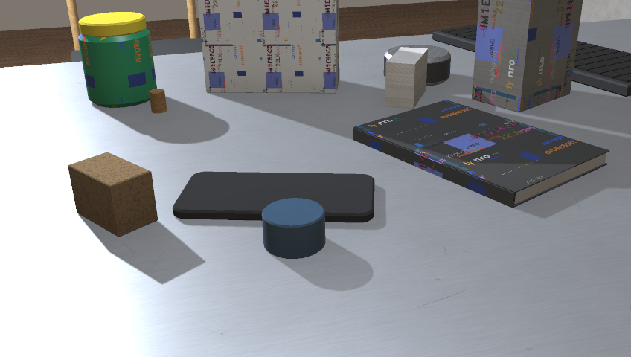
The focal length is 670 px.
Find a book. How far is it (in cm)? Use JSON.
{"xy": [482, 150], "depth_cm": 60.5}
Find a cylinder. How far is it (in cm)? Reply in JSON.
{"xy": [158, 100], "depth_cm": 75.9}
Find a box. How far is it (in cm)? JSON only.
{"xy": [113, 193], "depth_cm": 48.8}
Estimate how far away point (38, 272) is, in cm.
46.1
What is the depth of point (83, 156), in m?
0.652
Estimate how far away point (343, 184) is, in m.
0.560
